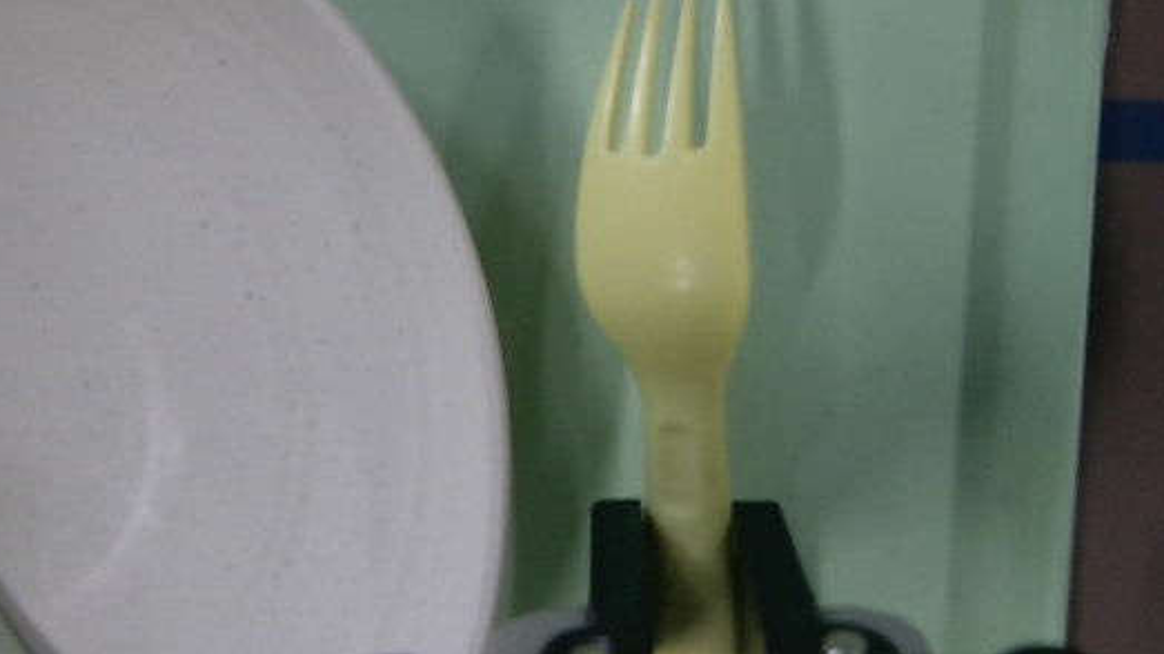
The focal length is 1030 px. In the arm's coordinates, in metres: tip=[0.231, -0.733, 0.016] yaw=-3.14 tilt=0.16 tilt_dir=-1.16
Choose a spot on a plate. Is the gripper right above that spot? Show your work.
Plate: pixel (196, 359)
Going straight down, the gripper lands at: (686, 568)
Error right in the image ≈ -0.085 m
Error up in the image ≈ 0.032 m
Image right, in the arm's axes = (cos(yaw), sin(yaw)) = (cos(-3.14), sin(-3.14)) = (-1.000, -0.002)
Image up, in the arm's axes = (-sin(yaw), cos(yaw)) = (0.002, -1.000)
Move = error right × image right + error up × image up = -0.085 × (-1.000, -0.002) + 0.032 × (0.002, -1.000) = (0.085, -0.032) m
Goal = tip + move = (0.231, -0.733) + (0.085, -0.032) = (0.316, -0.765) m
Length of the move = √(0.085² + (-0.032)²) = 0.091 m
Lined up (within 0.02 m)? 0.091 ≥ 0.02, so no
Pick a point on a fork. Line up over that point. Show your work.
Fork: pixel (662, 203)
Going straight down, the gripper lands at: (686, 568)
Error right in the image ≈ -0.002 m
Error up in the image ≈ 0.056 m
Image right, in the arm's axes = (cos(yaw), sin(yaw)) = (cos(-3.14), sin(-3.14)) = (-1.000, -0.002)
Image up, in the arm's axes = (-sin(yaw), cos(yaw)) = (0.002, -1.000)
Move = error right × image right + error up × image up = -0.002 × (-1.000, -0.002) + 0.056 × (0.002, -1.000) = (0.002, -0.056) m
Goal = tip + move = (0.231, -0.733) + (0.002, -0.056) = (0.233, -0.789) m
Length of the move = √(0.002² + (-0.056)²) = 0.056 m
Lined up to begin with (within 0.02 m)? 0.056 ≥ 0.02, so no
